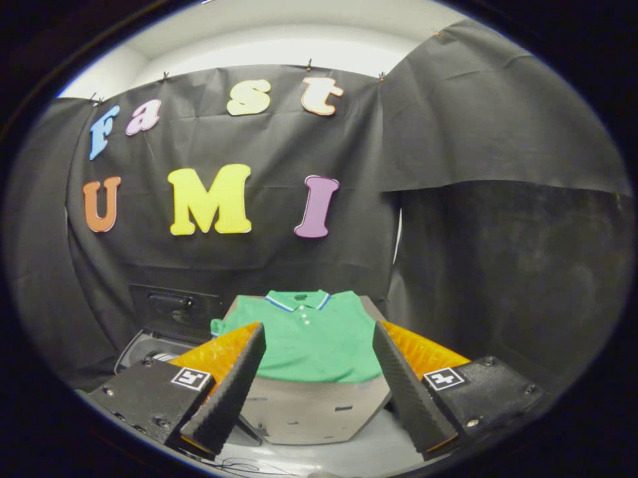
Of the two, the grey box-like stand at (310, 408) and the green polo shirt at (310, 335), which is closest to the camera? The grey box-like stand
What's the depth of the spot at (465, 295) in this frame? 52.1 cm
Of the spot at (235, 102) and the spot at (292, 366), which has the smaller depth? The spot at (292, 366)
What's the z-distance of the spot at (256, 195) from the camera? 82.1 cm
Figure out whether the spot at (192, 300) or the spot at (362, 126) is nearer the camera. The spot at (192, 300)
